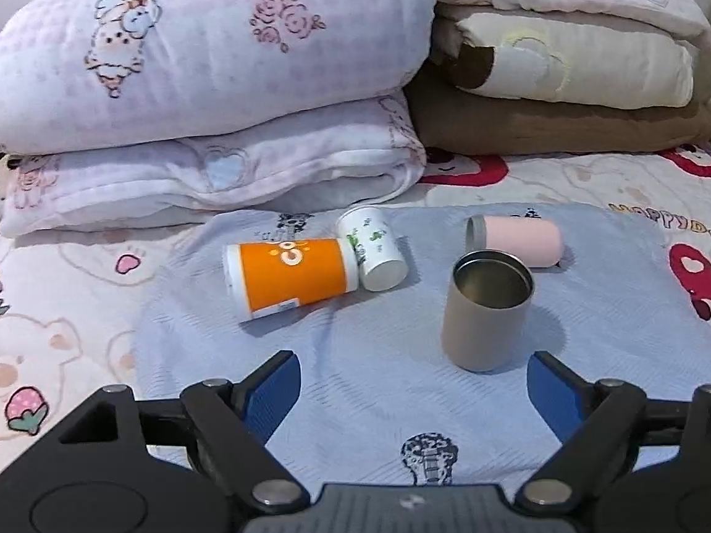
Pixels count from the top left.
What's the real length of the orange cup at <271, 278>, longest dimension (cm)? Roughly is fine. Digits only. 13
How wide should I open the fingers to get around the grey metal cup at <490, 289> (cm)? Roughly is fine. Digits only. 7
To grasp the orange cup at <271, 278>, what opening width is needed (cm)? Roughly is fine. Digits only. 7
The grey metal cup at <490, 289>, length end to end (cm)? Roughly is fine. Digits only. 12
Compute the norm of the vector from the bedsheet at <51, 306> to the blue cloth at <384, 409>. Use cm. Roughly is fine. Digits only. 45
closest to cam between the orange cup at <271, 278> and the pink cup at <532, 241>? orange cup
